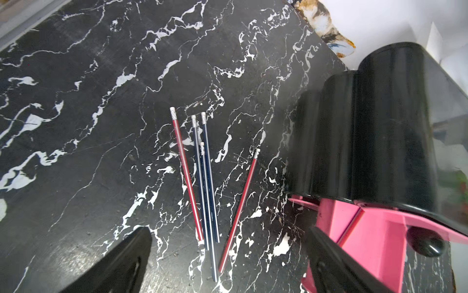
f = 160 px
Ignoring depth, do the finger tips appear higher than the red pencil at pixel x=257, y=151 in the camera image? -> no
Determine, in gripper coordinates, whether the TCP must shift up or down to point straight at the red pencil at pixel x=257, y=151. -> down
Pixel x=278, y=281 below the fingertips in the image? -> yes
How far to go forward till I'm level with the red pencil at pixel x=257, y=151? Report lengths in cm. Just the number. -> 19.3
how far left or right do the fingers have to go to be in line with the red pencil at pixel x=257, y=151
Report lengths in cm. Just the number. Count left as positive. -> -5.1
